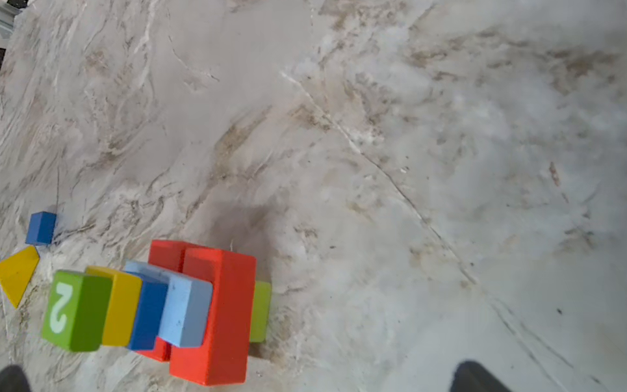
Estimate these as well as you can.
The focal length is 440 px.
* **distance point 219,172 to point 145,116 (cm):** 12
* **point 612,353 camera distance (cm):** 18
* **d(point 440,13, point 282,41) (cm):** 11
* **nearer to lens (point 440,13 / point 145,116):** point 440,13
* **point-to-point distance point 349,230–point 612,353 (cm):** 11
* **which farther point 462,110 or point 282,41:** point 282,41
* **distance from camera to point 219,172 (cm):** 31
